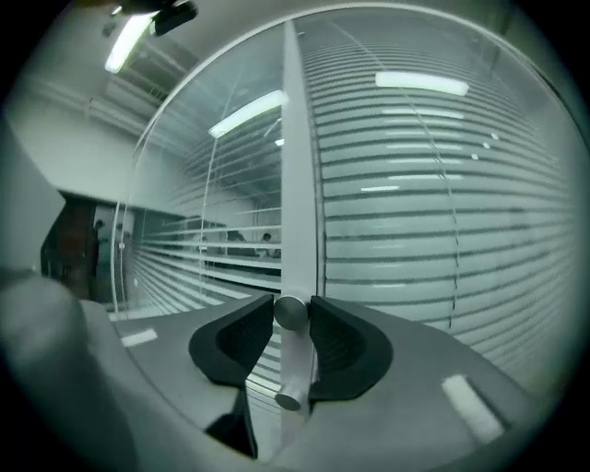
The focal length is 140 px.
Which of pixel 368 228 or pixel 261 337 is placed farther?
pixel 368 228

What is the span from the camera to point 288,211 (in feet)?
0.460

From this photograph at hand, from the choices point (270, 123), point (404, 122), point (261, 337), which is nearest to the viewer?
point (261, 337)

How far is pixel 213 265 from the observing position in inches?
7.91

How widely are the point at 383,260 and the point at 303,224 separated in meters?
0.086

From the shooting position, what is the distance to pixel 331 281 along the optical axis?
13.5 centimetres

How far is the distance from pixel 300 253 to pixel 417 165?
160mm

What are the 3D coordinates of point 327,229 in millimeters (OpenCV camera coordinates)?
(33, -4, 141)

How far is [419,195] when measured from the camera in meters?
0.112

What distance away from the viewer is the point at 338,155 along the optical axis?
0.144 m

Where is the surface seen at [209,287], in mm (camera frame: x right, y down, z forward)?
(-142, 90, 201)

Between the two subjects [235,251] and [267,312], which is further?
[235,251]

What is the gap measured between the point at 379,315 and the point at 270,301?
0.261ft

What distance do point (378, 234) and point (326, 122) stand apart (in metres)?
0.154

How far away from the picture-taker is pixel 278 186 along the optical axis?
0.179 metres

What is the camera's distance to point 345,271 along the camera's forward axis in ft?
0.430

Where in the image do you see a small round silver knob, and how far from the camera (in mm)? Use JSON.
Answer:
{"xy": [292, 312], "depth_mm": 114}

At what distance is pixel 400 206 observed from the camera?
0.119 meters
